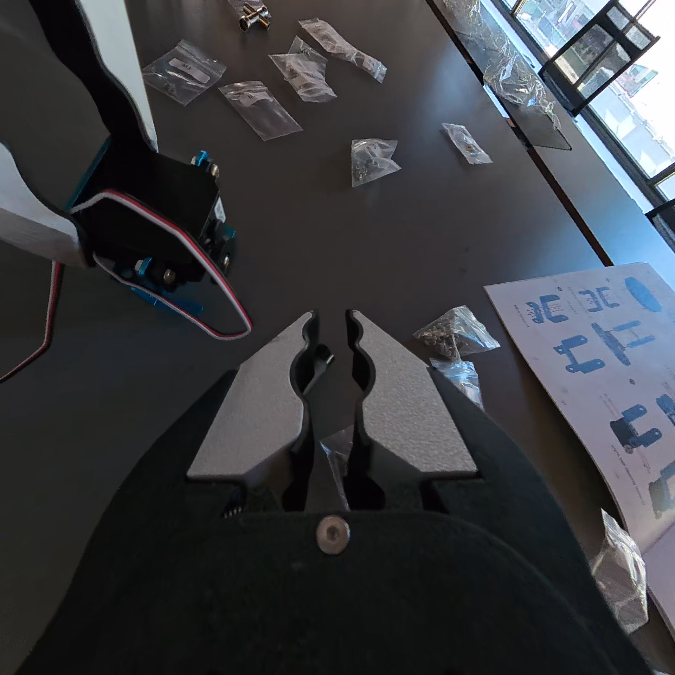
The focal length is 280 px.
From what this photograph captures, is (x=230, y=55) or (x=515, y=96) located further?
(x=515, y=96)

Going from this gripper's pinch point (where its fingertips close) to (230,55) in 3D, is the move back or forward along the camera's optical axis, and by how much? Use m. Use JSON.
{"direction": "forward", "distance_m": 0.102}

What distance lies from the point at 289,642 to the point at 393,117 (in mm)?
385

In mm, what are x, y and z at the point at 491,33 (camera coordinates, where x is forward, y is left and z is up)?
(443, -241, 476)

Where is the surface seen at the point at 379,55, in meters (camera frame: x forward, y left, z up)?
(0.344, -0.051, 0.342)

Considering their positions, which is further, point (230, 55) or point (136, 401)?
point (230, 55)

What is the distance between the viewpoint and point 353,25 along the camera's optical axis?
352 mm

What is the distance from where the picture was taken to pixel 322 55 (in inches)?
12.01

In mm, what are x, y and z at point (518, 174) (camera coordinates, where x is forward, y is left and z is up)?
(337, -216, 194)

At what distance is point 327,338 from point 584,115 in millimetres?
4018

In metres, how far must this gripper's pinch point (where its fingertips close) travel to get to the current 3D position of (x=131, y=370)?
0.105

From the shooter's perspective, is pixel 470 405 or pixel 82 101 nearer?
pixel 470 405

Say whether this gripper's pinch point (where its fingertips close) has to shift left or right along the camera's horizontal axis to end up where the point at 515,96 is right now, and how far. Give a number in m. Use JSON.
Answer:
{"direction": "right", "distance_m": 0.264}

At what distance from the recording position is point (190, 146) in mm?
203

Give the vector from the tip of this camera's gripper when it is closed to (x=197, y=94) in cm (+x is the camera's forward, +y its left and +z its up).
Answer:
(7.2, 10.9, 18.0)

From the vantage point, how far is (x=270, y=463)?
66mm

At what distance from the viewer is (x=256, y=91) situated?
0.807 ft

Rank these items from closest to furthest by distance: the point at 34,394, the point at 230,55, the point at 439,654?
the point at 439,654
the point at 34,394
the point at 230,55

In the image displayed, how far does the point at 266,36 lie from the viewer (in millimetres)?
285

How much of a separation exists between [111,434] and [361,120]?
326mm

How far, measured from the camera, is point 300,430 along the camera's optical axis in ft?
0.242

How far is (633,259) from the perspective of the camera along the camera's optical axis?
341 mm

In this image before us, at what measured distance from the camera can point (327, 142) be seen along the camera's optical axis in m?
0.252

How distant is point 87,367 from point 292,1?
0.451 meters

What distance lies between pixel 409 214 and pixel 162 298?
8.27 inches

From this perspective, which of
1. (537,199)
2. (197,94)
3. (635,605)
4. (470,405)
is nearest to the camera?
(470,405)

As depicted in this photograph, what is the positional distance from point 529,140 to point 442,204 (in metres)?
0.242
